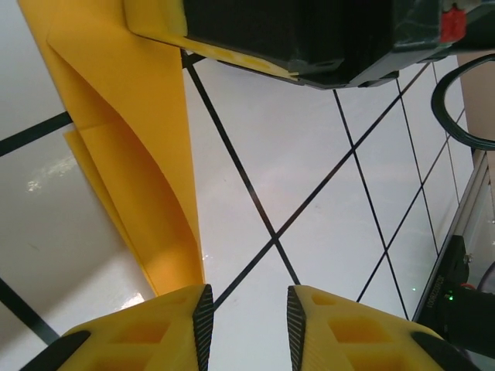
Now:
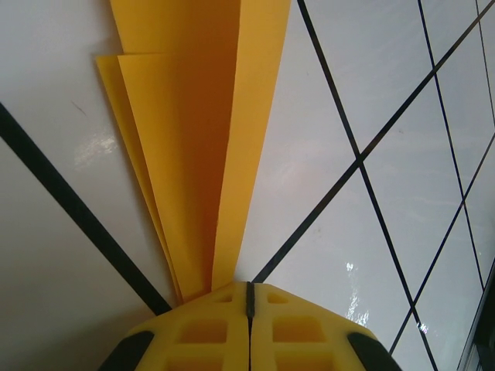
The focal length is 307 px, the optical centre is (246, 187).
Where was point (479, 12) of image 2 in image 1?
[399, 91]
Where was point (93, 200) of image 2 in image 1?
[43, 308]
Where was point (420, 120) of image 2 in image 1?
[338, 193]
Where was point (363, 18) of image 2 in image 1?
[279, 124]
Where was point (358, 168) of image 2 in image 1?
[274, 245]
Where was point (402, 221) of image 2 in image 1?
[319, 280]
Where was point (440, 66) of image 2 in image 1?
[359, 144]
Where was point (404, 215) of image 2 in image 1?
[321, 274]
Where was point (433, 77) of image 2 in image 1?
[351, 156]
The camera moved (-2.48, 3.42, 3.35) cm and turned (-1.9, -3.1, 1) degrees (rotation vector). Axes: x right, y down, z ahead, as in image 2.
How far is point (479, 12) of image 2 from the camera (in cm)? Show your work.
In image 1: (399, 91)
Lens distortion: small
With the camera's turn undone = (399, 91) rotated by (1.9, 3.1, -1) degrees = (420, 74)
Parallax in y = 74 - 12 = 62 px
Pixels from centre = 74 - 187 = -113 px
Depth = (focal length × move down - pixels from centre × move ahead) / parallax = (307 × 3.42 - (-113) × 3.35) / 62 = (1049.94 - (-378.55)) / 62 = 1428.49 / 62 = 23.0 cm
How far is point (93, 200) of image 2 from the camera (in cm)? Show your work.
In image 1: (43, 308)
Lens distortion: small
With the camera's turn undone = (43, 308) rotated by (1.9, 3.1, -1) degrees = (70, 296)
Parallax in y = 296 - 200 = 96 px
Pixels from centre = 296 - 187 = 109 px
Depth = (focal length × move down - pixels from centre × move ahead) / parallax = (307 × 3.42 - 109 × 3.35) / 96 = (1049.94 - 365.15) / 96 = 684.79 / 96 = 7.1 cm
